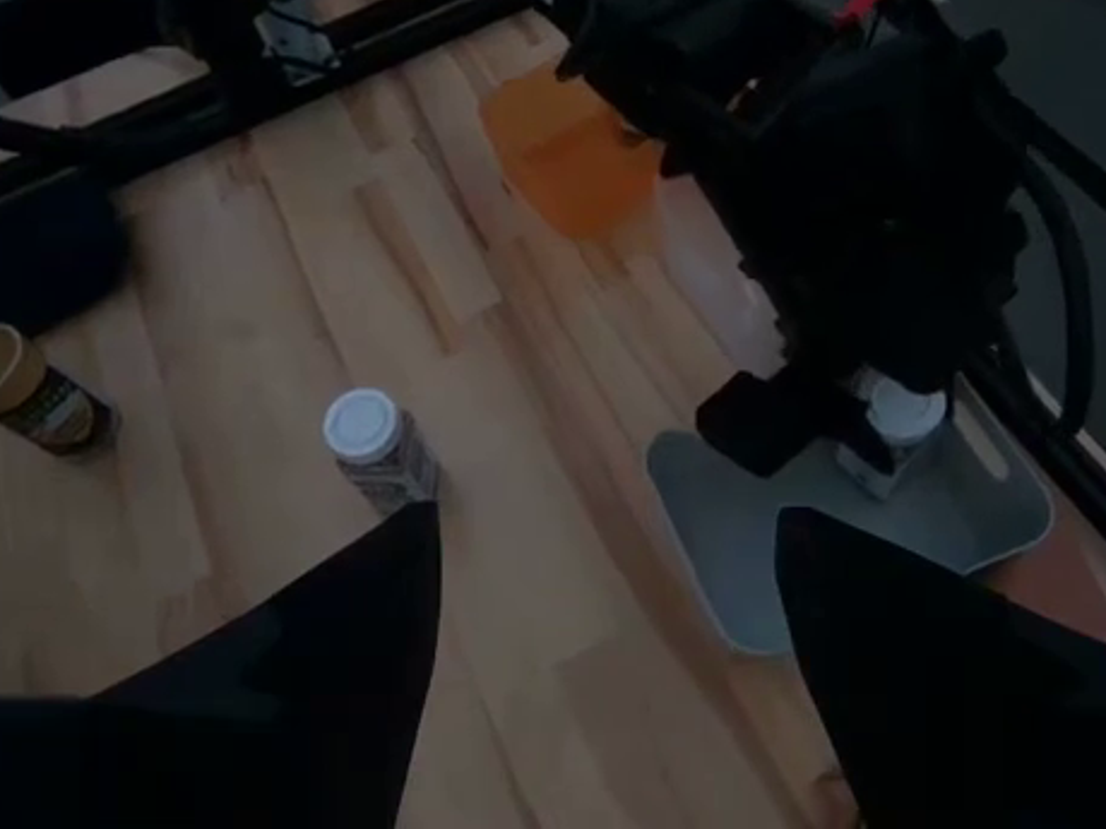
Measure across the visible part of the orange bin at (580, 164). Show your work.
True size ≈ 15.0 cm
Edges: (501, 87), (632, 211)
Size in pixels = √((632 − 501)² + (211 − 87)²) = 180 px
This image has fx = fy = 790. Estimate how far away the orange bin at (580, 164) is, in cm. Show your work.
Depth = focal length × true size ÷ size in pixels = 790 × 15.0 ÷ 180 = 65.8 cm
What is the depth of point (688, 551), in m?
0.51
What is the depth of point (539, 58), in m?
0.74
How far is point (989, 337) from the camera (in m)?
0.34
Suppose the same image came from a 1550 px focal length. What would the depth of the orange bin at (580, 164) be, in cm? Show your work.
Depth = focal length × true size ÷ size in pixels = 1550 × 15.0 ÷ 180 = 129.2 cm
